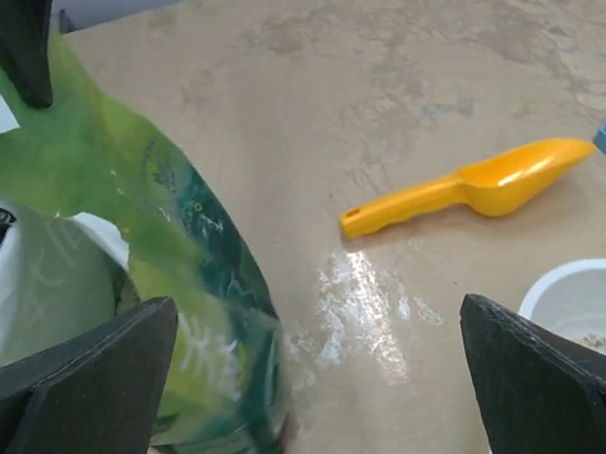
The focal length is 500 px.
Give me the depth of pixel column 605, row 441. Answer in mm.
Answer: Approximately 72 mm
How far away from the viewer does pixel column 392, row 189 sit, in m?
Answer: Approximately 0.494 m
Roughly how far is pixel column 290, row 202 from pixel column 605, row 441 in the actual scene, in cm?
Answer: Approximately 44.0 cm
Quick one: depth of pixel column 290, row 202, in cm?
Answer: Approximately 50.4 cm
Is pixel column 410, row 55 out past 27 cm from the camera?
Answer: Yes
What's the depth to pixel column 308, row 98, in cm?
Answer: Approximately 58.3 cm
